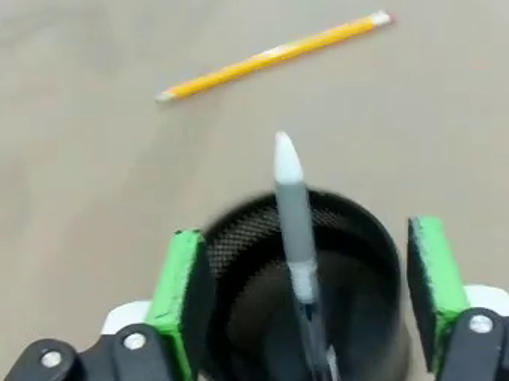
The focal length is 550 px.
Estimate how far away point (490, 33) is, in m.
0.365
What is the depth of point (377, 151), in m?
0.327
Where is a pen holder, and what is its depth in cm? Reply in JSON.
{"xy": [255, 362], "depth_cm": 23.3}
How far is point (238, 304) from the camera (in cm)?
23.2
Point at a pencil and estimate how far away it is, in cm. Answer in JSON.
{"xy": [362, 26], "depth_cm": 38.6}
